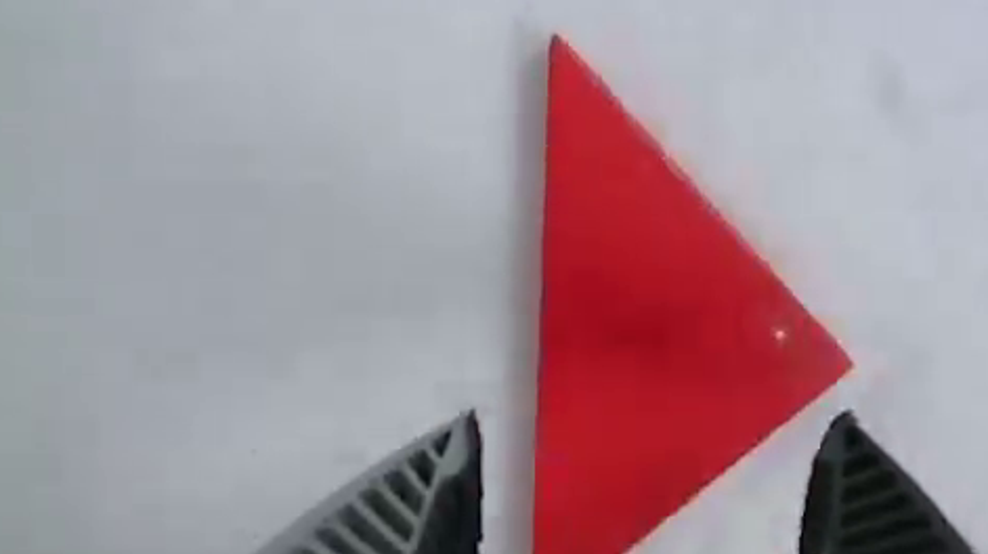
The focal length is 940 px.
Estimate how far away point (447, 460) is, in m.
0.114
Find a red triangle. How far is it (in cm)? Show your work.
Pixel: (682, 353)
Endpoints: (542, 327), (829, 337)
Apparent size = √((829 - 542)² + (337 - 327)²) = 287 px
Physical size ≈ 4.8 cm
Distance = focal length × physical size / apparent size = 940 × 4.8 / 287 = 15.7 cm
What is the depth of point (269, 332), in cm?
16.7
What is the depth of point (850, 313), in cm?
16.3
